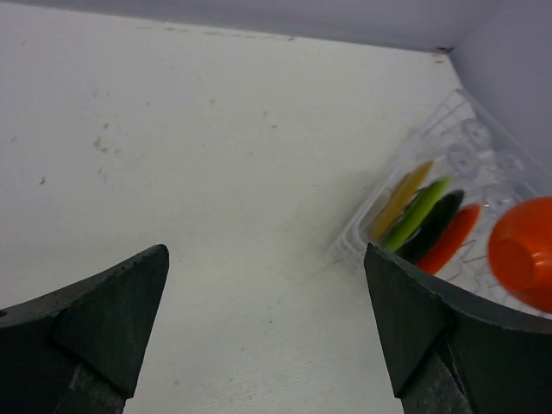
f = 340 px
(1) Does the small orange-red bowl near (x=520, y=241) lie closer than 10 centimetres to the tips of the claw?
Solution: no
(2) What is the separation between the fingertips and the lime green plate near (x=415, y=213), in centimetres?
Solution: 35.1 centimetres
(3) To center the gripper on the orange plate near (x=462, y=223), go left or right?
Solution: right
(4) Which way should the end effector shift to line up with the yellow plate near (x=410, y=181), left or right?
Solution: right
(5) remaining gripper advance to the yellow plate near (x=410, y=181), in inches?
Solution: 10.1 inches
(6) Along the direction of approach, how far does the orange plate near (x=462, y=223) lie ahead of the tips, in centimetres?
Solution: 20.1 centimetres
